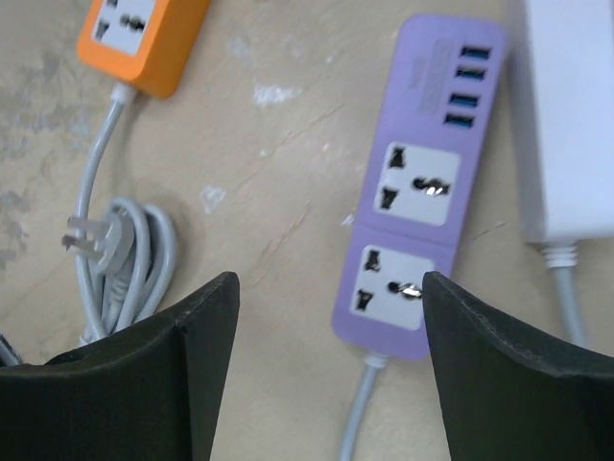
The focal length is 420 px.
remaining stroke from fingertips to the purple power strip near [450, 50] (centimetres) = 10.3
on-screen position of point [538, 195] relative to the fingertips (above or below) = above
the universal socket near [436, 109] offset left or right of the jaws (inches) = right by 1.9
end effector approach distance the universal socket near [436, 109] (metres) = 0.083
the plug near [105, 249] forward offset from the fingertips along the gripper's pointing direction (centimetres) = 5.4
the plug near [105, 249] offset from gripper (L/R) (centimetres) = left by 12.4
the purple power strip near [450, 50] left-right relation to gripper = right
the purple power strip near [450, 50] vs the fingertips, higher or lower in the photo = higher
